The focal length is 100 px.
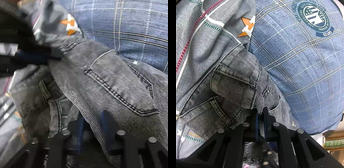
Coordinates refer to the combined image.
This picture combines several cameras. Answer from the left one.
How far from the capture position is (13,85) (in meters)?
0.196

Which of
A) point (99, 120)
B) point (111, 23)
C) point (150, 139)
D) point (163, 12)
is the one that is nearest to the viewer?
point (150, 139)

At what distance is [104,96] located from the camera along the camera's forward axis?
12.4 centimetres

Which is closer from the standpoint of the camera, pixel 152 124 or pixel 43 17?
pixel 152 124

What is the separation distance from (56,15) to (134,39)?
0.242m

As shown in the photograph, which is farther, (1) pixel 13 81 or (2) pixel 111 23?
(2) pixel 111 23

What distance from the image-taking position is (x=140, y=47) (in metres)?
0.216

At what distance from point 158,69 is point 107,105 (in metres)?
0.196

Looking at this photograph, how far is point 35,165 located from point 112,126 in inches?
2.78

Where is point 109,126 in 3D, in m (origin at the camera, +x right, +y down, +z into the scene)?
(0.022, 0.038, 0.085)

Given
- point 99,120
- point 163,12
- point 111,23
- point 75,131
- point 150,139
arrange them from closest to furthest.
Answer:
point 150,139 → point 75,131 → point 99,120 → point 163,12 → point 111,23

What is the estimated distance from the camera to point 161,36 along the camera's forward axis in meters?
0.167

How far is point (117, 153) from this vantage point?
0.063 meters

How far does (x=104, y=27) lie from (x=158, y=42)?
0.481ft

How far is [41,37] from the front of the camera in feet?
0.774

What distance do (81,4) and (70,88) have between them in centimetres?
27.1

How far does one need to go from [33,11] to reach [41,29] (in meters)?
0.110

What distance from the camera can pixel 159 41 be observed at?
0.176 metres

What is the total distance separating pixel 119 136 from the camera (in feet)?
0.226

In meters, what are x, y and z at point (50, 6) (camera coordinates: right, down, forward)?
(-0.121, -0.260, 0.267)

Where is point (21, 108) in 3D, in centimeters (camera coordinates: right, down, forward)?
(-11.5, 4.4, 16.0)

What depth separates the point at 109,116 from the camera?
97 millimetres

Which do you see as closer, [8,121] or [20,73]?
[8,121]
